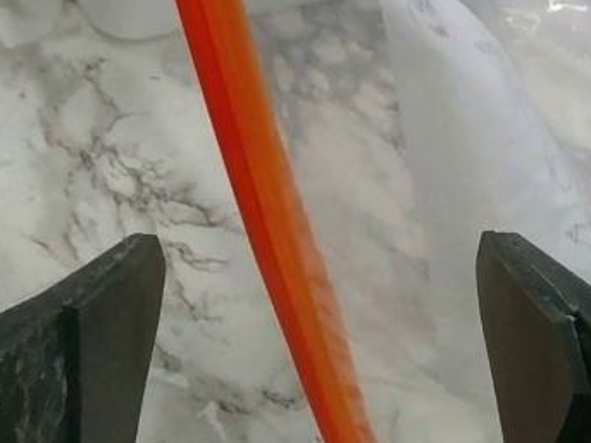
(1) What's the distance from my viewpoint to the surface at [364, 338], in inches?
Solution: I'd say 13.7 inches.
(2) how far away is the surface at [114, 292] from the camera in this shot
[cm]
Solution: Around 11.8 centimeters.
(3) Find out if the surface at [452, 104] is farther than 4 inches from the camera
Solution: yes
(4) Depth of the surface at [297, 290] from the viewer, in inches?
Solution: Maybe 6.5 inches.
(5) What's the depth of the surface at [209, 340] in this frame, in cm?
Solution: Close to 34.1 centimeters.
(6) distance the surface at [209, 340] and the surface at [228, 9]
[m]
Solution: Looks like 0.228 meters.
